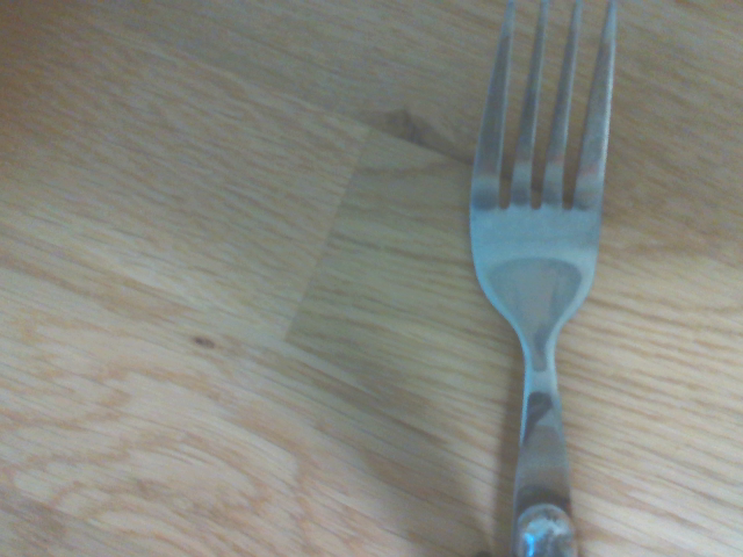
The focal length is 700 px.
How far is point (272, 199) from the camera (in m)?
0.150
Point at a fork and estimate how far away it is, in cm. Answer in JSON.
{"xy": [535, 254], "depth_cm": 14.6}
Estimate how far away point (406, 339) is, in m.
0.147
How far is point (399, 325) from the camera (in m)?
0.148
